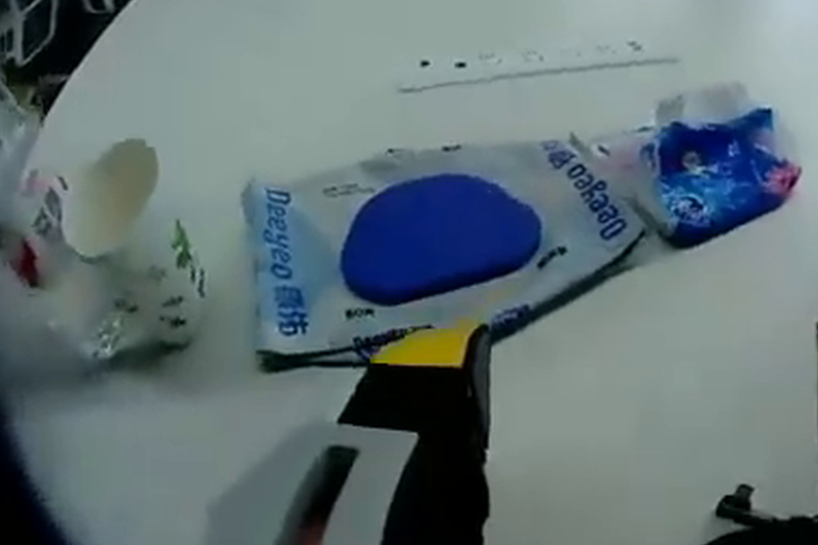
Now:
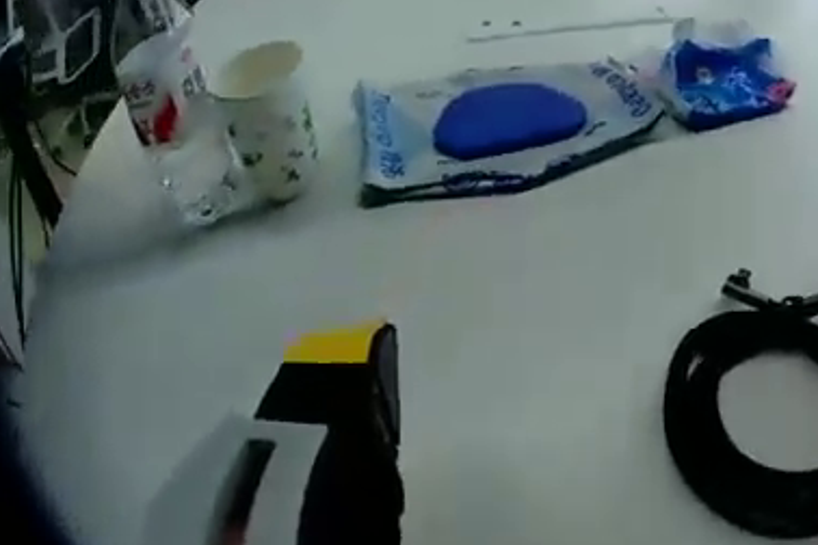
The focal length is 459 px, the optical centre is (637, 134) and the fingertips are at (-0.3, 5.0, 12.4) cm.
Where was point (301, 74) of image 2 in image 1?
[172, 179]
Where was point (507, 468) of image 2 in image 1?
out of view
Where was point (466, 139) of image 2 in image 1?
[384, 274]
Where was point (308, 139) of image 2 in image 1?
[188, 275]
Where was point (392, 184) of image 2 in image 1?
[292, 348]
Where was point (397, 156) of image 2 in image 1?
[298, 296]
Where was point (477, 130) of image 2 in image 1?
[399, 258]
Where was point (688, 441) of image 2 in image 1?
out of view
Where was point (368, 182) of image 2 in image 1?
[263, 346]
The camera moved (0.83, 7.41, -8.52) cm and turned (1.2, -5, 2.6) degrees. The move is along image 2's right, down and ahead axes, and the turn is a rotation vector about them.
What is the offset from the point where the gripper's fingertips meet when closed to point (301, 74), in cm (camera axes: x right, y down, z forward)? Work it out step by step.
Same point in image 1: (172, 179)
Lens distortion: too large to triangulate
Depth ≈ 21.0 cm
Right of the camera ≈ -19.3 cm
Down from the camera ≈ -3.5 cm
From the fingertips = (right, down, depth) − fingertips = (-19.3, -3.5, 21.0) − (-0.3, 5.0, 12.4) = (-19.0, -8.5, 8.6) cm
If I closed now, would that point be between the fingertips? no
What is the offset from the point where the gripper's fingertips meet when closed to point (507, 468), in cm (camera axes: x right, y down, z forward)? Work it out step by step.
Same point in image 1: out of view, so can't triangulate
Depth ≈ 13.5 cm
Right of the camera ≈ -5.0 cm
Down from the camera ≈ 12.7 cm
From the fingertips = (right, down, depth) − fingertips = (-5.0, 12.7, 13.5) − (-0.3, 5.0, 12.4) = (-4.7, 7.7, 1.1) cm
If I closed now, would that point be between the fingertips? no
